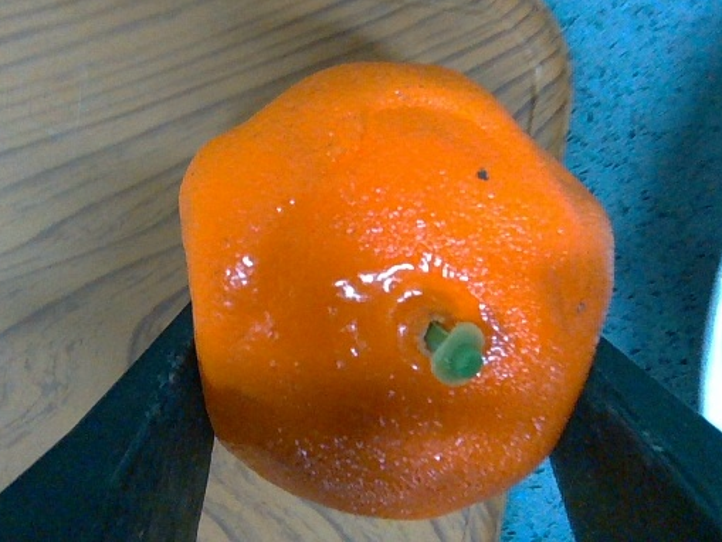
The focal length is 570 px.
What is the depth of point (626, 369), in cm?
7.7
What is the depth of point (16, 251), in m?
0.133
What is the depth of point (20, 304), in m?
0.134
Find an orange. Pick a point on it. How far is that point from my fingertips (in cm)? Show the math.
Where the fingertips would meet: at (373, 312), depth ≈ 10.2 cm
Orange: at (400, 268), depth ≈ 7.0 cm
Ahead = object depth − fingertip depth = 7.0 − 10.2 = -3.2 cm
Right of the fingertips ≈ 0.0 cm
Down from the fingertips ≈ -1.1 cm
Total distance = √(ahead² + right² + down²) = √((-3.2)² + 0.0² + (-1.1)²) = 3.4 cm
